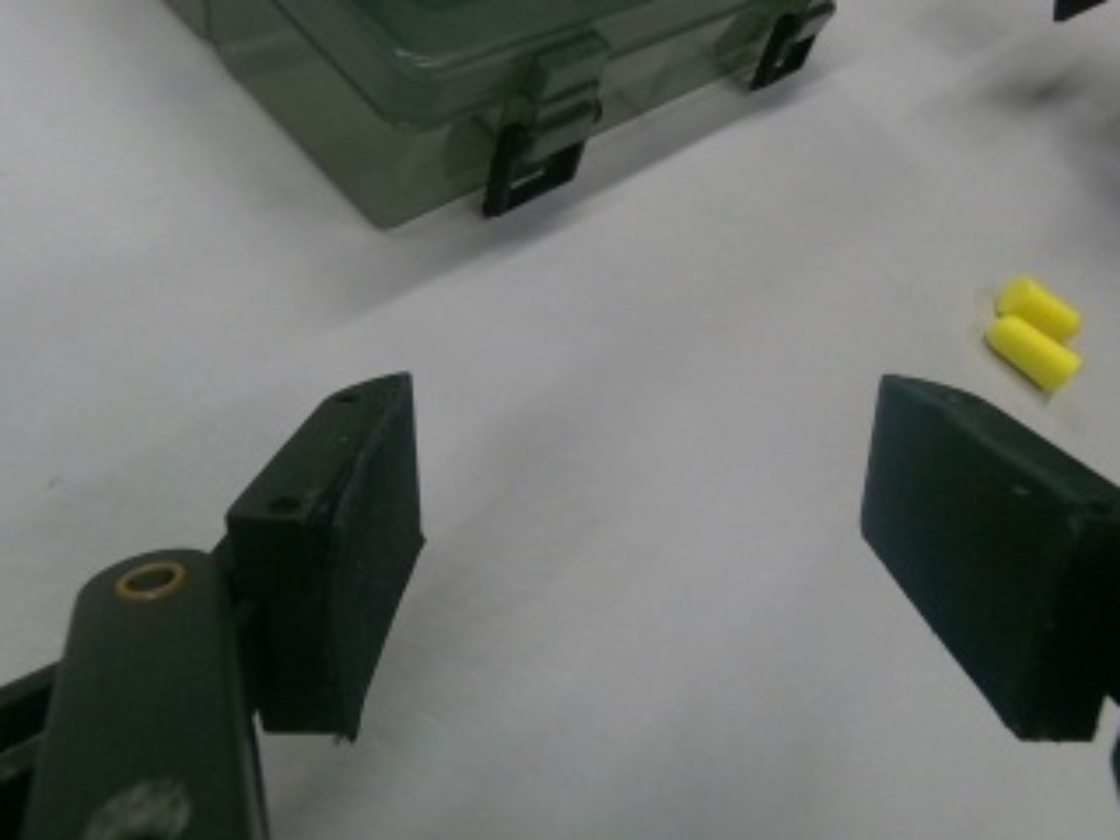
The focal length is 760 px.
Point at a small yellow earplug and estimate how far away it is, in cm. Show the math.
Location: (1044, 358)
Opposite edges: (994, 322), (1070, 379)
Apparent size = √((1070 − 994)² + (379 − 322)²) = 95 px
True size ≈ 2.6 cm
Depth = focal length × true size ÷ apparent size = 760 × 2.6 ÷ 95 = 20.8 cm
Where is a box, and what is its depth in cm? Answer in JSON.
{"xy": [446, 96], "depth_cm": 14.0}
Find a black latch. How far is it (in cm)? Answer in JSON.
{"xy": [558, 110], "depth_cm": 16.1}
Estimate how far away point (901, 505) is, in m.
0.094
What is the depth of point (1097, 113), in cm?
33.4
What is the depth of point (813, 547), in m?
0.168
